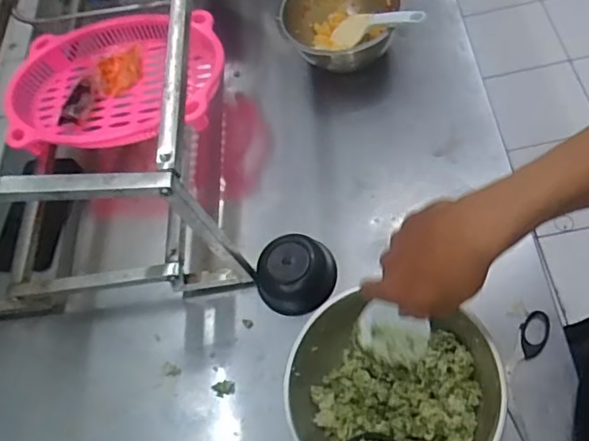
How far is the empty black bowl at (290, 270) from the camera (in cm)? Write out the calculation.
Opposite edges: (295, 233), (295, 316)
Physical span parallel to the image plane: about 9.2 cm
Apparent span = 316 - 233 = 83 px
Focal length: about 540 px
Distance from the camera = focal length * physical span / apparent span = 540 * 9.2 / 83 = 59.9 cm
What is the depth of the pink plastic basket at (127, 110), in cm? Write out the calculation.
Opposite edges: (4, 98), (224, 66)
Physical span parallel to the image plane: about 29.2 cm
Apparent span = sqrt((224 - 4)^2 + (98 - 66)^2) = 222 px
Distance from the camera = focal length * physical span / apparent span = 540 * 29.2 / 222 = 71.0 cm
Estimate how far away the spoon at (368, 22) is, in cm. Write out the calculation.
Opposite edges: (332, 46), (424, 12)
Physical span parallel to the image plane: about 13.0 cm
Apparent span = sqrt((424 - 332)^2 + (46 - 12)^2) = 98 px
Distance from the camera = focal length * physical span / apparent span = 540 * 13.0 / 98 = 71.6 cm
